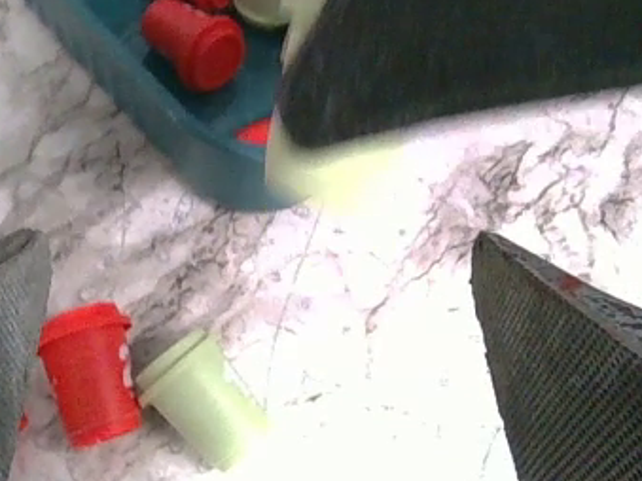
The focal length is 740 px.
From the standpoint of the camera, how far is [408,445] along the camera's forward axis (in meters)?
0.29

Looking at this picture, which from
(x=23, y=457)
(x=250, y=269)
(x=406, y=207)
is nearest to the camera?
(x=23, y=457)

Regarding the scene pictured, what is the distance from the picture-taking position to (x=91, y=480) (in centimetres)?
26.3

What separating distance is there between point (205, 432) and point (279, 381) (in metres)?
0.04

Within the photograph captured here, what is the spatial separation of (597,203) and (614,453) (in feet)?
0.95

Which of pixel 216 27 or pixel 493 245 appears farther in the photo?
pixel 216 27

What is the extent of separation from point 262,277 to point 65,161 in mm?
101

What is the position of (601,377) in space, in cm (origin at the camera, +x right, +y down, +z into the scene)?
(3.5, 1.7, 9.7)

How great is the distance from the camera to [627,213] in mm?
364

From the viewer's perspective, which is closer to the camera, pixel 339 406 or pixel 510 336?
pixel 510 336

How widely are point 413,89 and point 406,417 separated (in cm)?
19.7

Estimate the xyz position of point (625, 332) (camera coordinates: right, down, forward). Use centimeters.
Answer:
(3.8, 1.1, 9.7)

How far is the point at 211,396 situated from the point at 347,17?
0.547 feet

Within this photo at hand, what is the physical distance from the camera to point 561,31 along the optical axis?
0.371 feet

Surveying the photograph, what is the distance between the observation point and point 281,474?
0.28m

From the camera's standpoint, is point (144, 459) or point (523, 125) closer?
point (144, 459)

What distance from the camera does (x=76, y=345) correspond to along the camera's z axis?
249 millimetres

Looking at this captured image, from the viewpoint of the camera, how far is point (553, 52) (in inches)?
4.50

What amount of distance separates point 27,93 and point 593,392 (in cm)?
29.9

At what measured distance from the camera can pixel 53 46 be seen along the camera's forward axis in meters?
0.34

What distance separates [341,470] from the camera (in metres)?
0.28

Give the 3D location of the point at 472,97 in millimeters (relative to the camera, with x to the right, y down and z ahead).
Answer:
(24, -23, 120)

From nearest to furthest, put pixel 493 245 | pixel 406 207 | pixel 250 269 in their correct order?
1. pixel 493 245
2. pixel 250 269
3. pixel 406 207
